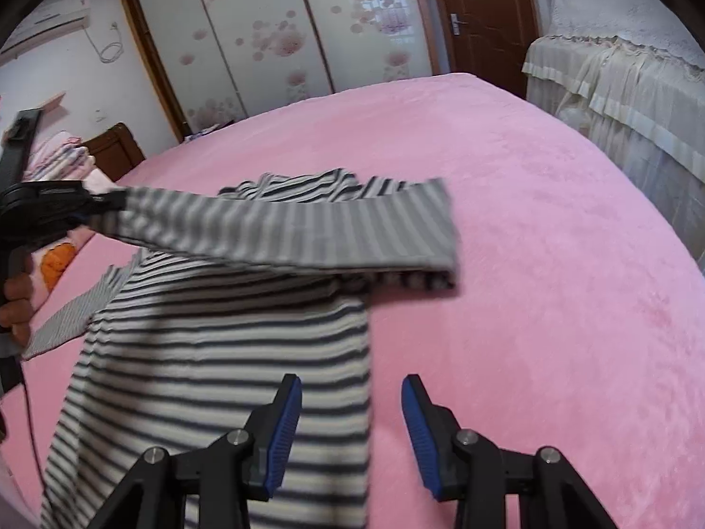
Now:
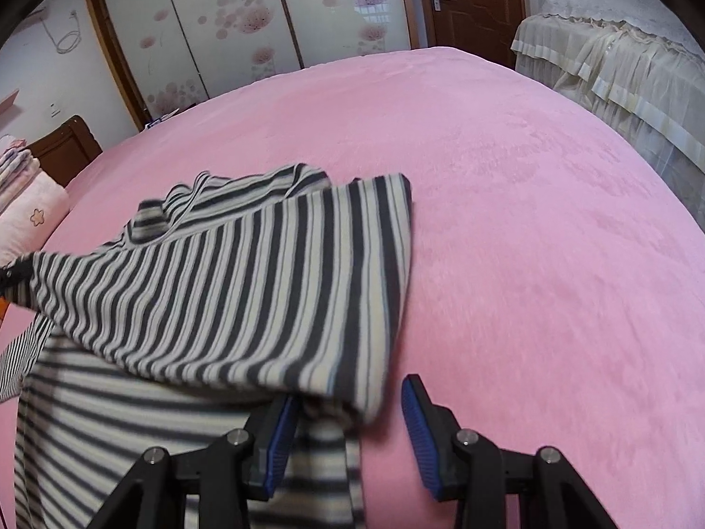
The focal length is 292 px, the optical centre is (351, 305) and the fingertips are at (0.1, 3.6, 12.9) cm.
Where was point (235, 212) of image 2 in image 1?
[295, 197]
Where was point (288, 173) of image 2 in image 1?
[331, 173]
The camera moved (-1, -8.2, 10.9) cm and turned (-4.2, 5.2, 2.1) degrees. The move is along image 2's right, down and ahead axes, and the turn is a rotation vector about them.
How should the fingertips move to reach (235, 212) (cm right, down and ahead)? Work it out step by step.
Same point in image 1: (295, 197)
Lens distortion: large, but it has little effect on this depth
Corrected for the turn = (295, 197) rotated by (4.2, -5.2, -2.1) degrees = (260, 172)
Disparity in y = 172 - 212 = -40 px
Pixels from centre = 172 - 305 = -133 px
Depth = (focal length * move down - pixels from centre * move ahead) / disparity = (292 * (-8.2) - (-133) * 10.9) / (-40) = (-2394.4 - (-1449.7)) / (-40) = -944.7 / (-40) = 23.6 cm
Right of the camera ~ -10.3 cm
Down from the camera ~ -8.2 cm
From the fingertips = (right, down, depth) - fingertips = (-10.3, -8.2, 23.6) - (0.1, 3.6, 12.9) = (-10.4, -11.8, 10.7) cm
Between the fingers? no
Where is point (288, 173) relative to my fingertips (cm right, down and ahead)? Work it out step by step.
Same point in image 1: (331, 173)
Lens distortion: too large to triangulate
Depth ~ 22.6 cm
Right of the camera ~ -5.4 cm
Down from the camera ~ -11.2 cm
From the fingertips = (right, down, depth) - fingertips = (-5.4, -11.2, 22.6) - (0.1, 3.6, 12.9) = (-5.5, -14.8, 9.7) cm
Between the fingers? no
